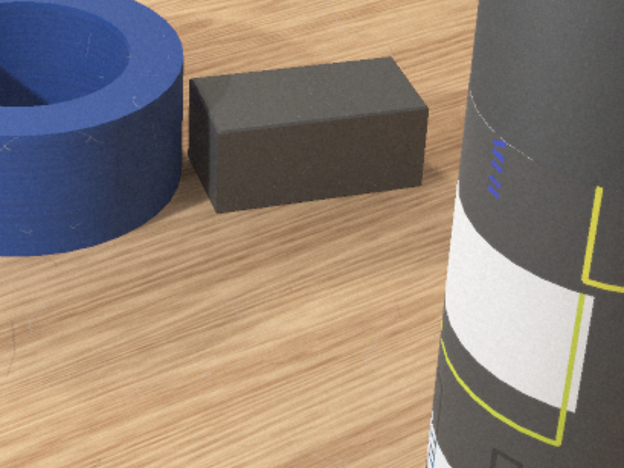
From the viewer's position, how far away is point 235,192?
0.654 metres

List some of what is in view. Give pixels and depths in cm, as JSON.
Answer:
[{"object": "box", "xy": [305, 133], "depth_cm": 64.9}]

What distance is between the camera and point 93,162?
618 mm

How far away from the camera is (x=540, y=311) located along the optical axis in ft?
1.379

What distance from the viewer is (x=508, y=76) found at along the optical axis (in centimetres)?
40.2

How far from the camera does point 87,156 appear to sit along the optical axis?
61.6 cm

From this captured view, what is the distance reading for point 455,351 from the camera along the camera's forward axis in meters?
0.455

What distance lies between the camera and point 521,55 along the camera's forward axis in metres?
0.395

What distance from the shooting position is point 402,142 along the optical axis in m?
0.664
